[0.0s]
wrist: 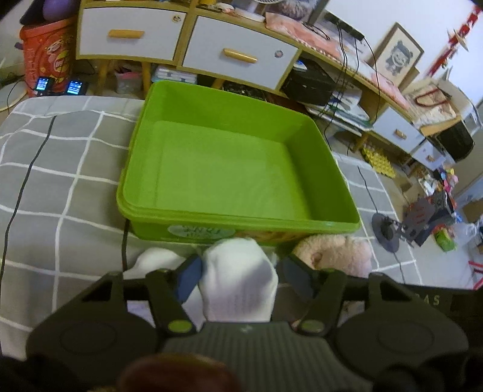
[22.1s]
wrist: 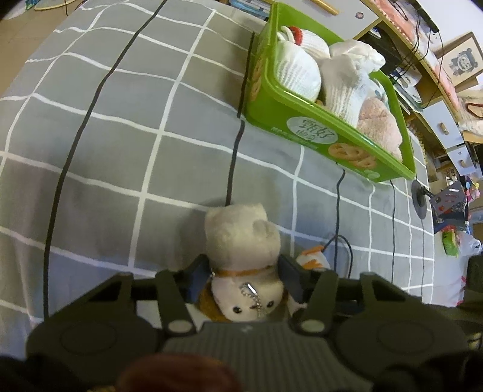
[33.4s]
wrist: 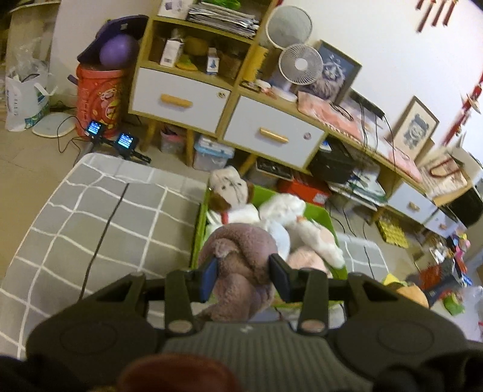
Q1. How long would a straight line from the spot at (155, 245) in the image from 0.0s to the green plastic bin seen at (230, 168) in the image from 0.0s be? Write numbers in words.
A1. fifteen centimetres

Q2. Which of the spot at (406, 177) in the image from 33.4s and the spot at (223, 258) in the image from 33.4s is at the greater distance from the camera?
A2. the spot at (406, 177) in the image from 33.4s

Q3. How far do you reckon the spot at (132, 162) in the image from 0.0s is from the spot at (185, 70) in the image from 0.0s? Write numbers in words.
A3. sixty-nine centimetres

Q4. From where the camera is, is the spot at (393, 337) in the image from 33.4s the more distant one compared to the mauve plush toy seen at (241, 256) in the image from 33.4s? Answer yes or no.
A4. no

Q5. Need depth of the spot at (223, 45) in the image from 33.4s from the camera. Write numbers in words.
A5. seventy-nine centimetres

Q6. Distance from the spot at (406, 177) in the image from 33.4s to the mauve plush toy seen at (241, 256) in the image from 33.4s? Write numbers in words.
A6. one hundred twenty-one centimetres

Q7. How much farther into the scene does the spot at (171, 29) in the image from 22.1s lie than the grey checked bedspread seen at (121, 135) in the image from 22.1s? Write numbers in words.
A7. four centimetres

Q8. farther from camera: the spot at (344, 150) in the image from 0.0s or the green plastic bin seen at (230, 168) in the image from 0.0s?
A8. the spot at (344, 150) in the image from 0.0s

